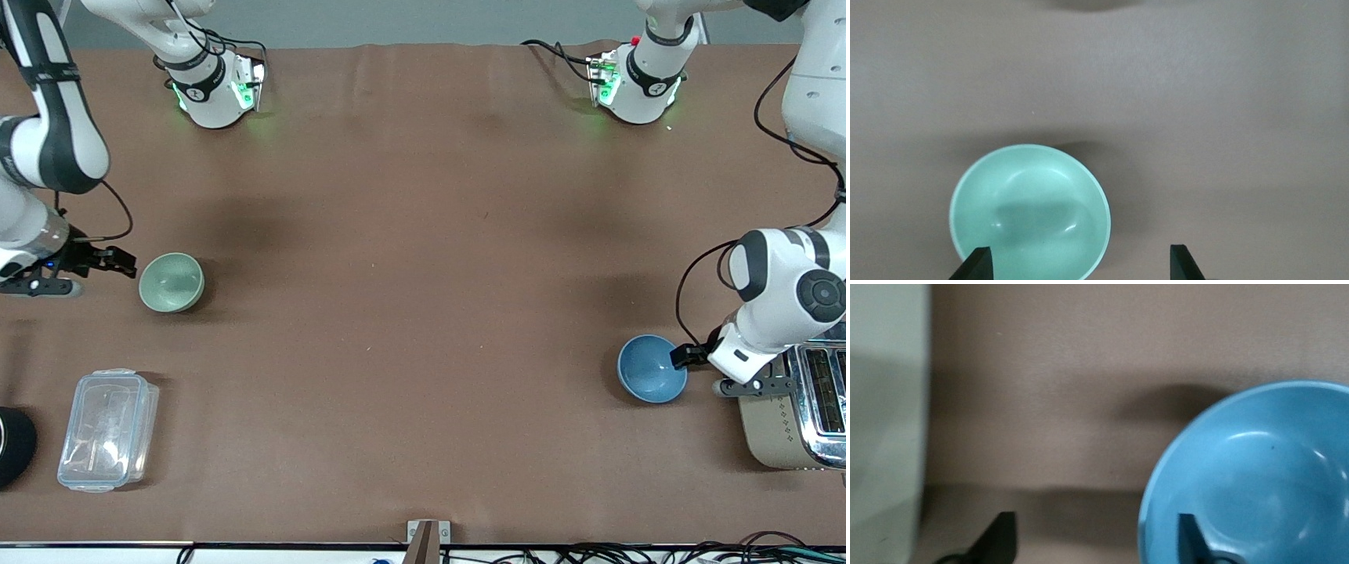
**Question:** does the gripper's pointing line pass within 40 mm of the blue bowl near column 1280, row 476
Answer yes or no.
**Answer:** no

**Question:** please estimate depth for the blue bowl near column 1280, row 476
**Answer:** 182 mm

